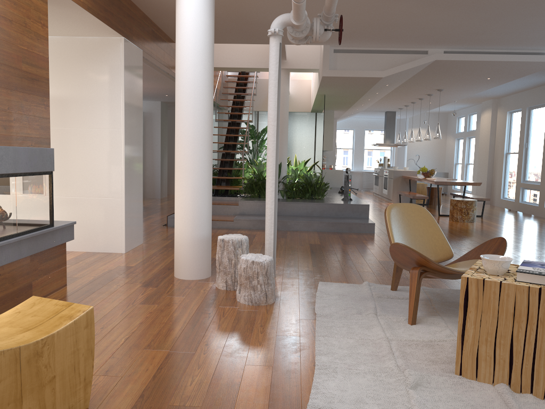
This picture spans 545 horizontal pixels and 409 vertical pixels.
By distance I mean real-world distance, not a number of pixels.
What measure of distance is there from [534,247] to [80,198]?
18.4ft

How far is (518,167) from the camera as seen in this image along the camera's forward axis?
10820 millimetres

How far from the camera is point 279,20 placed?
13.1 ft

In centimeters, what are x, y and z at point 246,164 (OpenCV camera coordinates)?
(-52, -80, 945)

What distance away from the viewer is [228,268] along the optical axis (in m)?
3.79

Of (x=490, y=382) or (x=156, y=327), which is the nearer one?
(x=490, y=382)

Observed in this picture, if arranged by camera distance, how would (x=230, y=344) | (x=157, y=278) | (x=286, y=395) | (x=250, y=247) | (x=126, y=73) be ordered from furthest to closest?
(x=250, y=247) → (x=126, y=73) → (x=157, y=278) → (x=230, y=344) → (x=286, y=395)

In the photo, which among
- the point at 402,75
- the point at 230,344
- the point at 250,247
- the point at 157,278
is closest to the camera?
the point at 230,344

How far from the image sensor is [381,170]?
13.6 meters

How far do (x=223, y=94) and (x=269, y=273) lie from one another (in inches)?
317

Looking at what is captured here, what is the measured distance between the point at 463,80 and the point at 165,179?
728 centimetres

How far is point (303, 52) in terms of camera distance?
312 inches

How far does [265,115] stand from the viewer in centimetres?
1239

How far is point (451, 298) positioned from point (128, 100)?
12.3ft

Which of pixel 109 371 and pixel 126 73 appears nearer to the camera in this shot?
pixel 109 371

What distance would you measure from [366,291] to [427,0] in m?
3.07

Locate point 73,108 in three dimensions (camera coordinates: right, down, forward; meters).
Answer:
(-2.11, -1.01, 4.99)

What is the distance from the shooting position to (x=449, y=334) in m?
2.90

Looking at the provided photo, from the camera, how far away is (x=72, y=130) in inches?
197

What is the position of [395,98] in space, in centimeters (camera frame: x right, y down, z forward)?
(287, -248, 1101)

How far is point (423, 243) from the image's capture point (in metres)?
3.67

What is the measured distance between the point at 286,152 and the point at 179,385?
20.7 ft

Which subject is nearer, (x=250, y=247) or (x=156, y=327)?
(x=156, y=327)
